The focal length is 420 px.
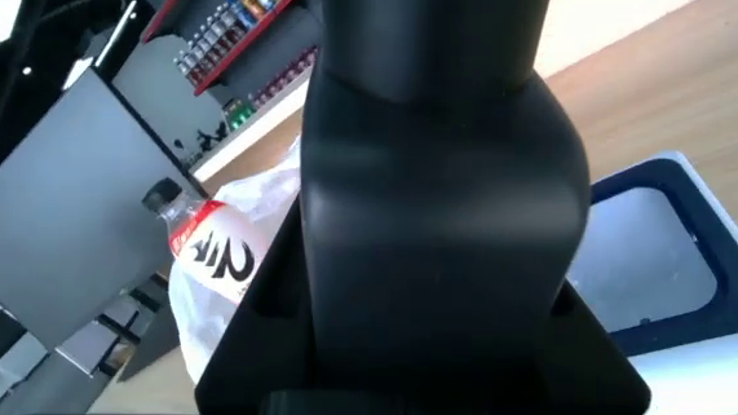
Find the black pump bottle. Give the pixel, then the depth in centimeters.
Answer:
[433, 219], 5.2 centimeters

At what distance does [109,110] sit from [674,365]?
66.4 cm

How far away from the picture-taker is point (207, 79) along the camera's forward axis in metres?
2.089

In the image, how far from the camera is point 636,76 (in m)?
0.378

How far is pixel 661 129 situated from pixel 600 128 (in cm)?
5.2

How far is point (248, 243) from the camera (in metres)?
0.352

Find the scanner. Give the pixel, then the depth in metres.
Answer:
(659, 264), 0.180 metres

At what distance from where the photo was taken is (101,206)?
657 mm

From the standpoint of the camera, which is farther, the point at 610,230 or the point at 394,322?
the point at 610,230

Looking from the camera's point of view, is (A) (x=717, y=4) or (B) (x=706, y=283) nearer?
(B) (x=706, y=283)

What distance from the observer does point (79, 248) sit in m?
0.695

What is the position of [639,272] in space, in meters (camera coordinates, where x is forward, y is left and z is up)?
(0.185, -0.117, -0.028)

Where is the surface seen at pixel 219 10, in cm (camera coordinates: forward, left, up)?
(190.6, 67.9, 88.9)

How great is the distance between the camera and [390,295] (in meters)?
0.060

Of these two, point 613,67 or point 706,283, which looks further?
point 613,67

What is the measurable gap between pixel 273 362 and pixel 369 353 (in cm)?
1.7

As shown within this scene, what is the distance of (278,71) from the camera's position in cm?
212.1

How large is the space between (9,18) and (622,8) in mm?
4196

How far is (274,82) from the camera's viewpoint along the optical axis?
1983 mm
